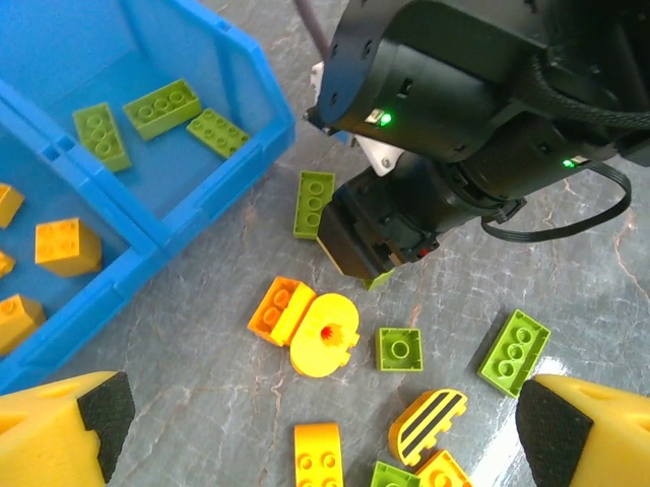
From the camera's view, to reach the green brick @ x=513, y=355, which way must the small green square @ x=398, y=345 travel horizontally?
right
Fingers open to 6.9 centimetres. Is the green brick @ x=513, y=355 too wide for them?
no
